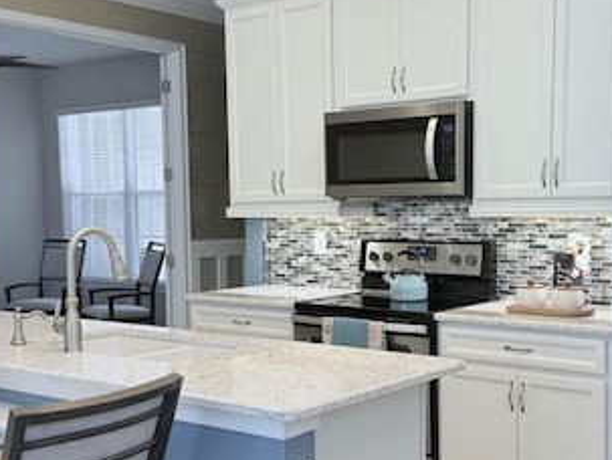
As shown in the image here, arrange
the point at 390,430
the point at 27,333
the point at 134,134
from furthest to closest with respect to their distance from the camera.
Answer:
the point at 134,134 → the point at 27,333 → the point at 390,430

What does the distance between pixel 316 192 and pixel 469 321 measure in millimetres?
1365

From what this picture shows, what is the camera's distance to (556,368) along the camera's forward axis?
337cm

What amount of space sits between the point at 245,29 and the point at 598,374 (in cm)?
272

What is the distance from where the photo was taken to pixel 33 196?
904 cm

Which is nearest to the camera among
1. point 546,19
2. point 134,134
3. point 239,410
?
point 239,410

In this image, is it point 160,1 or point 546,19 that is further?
point 160,1

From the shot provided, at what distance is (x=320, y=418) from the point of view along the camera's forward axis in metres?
2.09

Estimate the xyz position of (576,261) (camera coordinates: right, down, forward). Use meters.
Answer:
(1.21, 0.14, 3.95)

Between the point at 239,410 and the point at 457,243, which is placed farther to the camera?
the point at 457,243

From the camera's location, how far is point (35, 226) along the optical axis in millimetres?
9063

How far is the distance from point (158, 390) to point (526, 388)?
1.97 metres

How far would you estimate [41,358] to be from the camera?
8.65 feet

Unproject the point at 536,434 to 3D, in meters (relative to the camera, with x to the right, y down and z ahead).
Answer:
(0.90, 0.80, 3.43)

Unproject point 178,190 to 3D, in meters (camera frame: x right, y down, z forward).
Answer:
(-0.88, -0.27, 6.22)

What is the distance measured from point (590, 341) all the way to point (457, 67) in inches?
55.0

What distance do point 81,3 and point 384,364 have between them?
13.0ft

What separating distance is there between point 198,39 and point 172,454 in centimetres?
459

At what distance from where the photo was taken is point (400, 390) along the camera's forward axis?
7.66 feet

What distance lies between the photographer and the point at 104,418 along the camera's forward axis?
5.88ft

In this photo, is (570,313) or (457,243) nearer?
(570,313)

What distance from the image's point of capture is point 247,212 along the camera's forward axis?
5.04 meters

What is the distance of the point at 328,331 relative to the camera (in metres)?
3.97
